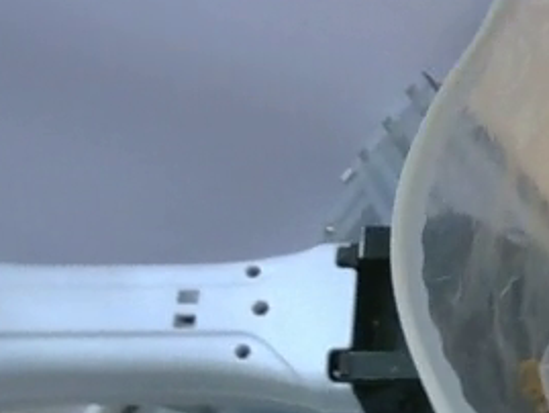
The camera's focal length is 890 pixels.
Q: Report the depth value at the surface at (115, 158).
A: 64.0 centimetres
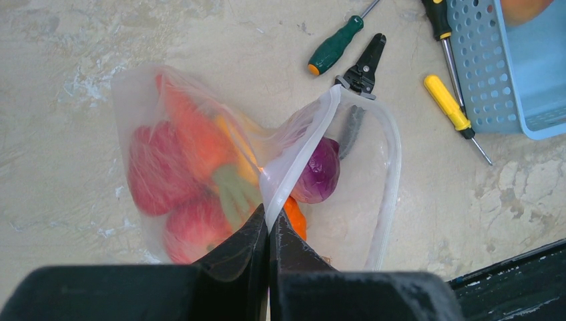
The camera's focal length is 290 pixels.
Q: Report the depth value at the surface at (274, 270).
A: 7.0 centimetres
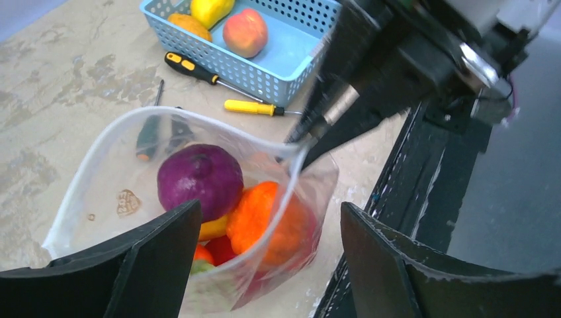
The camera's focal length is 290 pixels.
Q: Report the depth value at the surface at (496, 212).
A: 42.1 centimetres
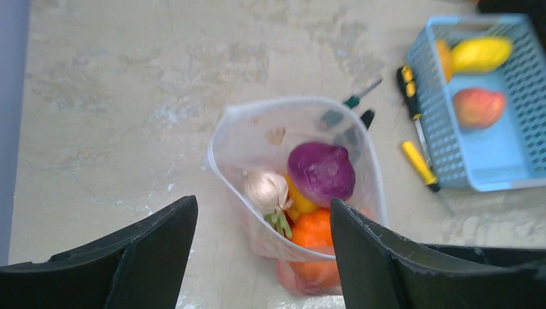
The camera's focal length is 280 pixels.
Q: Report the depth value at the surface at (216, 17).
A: 50.7 centimetres
